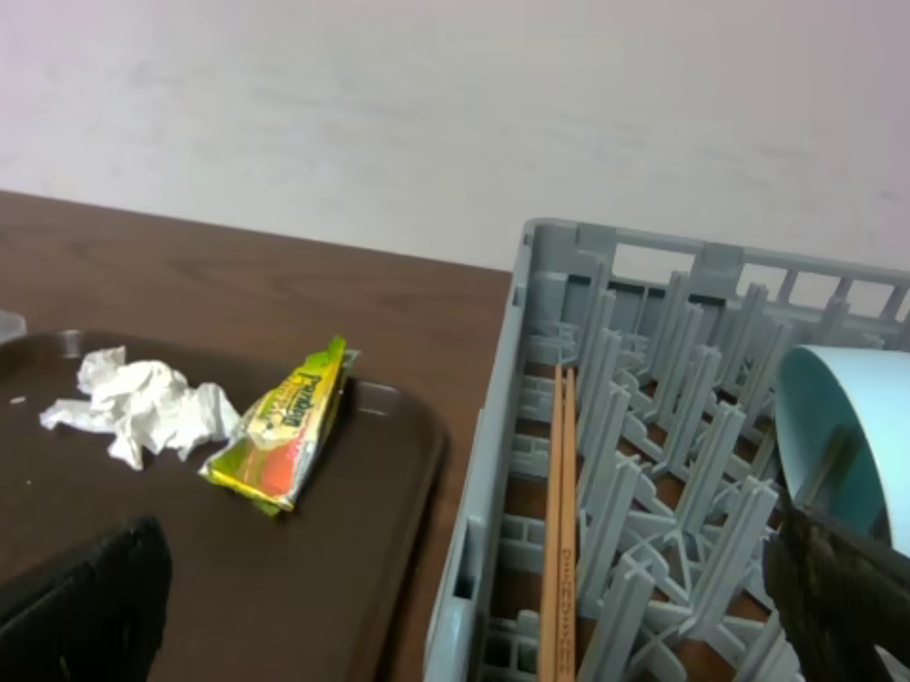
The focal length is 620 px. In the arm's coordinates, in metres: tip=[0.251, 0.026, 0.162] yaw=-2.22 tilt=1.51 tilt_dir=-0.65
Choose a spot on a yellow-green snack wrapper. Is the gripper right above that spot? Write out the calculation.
Yellow-green snack wrapper: at (260, 465)
Where the gripper would land: below the image
Error right in the image ~ -0.096 m
Error up in the image ~ 0.186 m
Image right, in the arm's axes = (cos(yaw), sin(yaw)) = (cos(-2.22), sin(-2.22)) = (-0.605, -0.797)
Image up, in the arm's axes = (-sin(yaw), cos(yaw)) = (0.797, -0.605)
Move = error right * image right + error up * image up = -0.096 * (-0.605, -0.797) + 0.186 * (0.797, -0.605) = (0.206, -0.036) m
Target = tip + move = (0.251, 0.026) + (0.206, -0.036) = (0.457, -0.010) m
Distance to move = sqrt(0.206**2 + (-0.036)**2) = 0.209 m
Lined up (within 0.02 m)? 0.209 >= 0.02, so no
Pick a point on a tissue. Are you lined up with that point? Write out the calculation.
Tissue: at (158, 413)
Where the gripper would land: below the image
Error right in the image ~ -0.166 m
Error up in the image ~ 0.223 m
Image right, in the arm's axes = (cos(yaw), sin(yaw)) = (cos(-2.22), sin(-2.22)) = (-0.605, -0.797)
Image up, in the arm's axes = (-sin(yaw), cos(yaw)) = (0.797, -0.605)
Move = error right * image right + error up * image up = -0.166 * (-0.605, -0.797) + 0.223 * (0.797, -0.605) = (0.278, -0.003) m
Target = tip + move = (0.251, 0.026) + (0.278, -0.003) = (0.529, 0.023) m
Distance to move = sqrt(0.278**2 + (-0.003)**2) = 0.278 m
Lined up (within 0.02 m)? 0.278 >= 0.02, so no
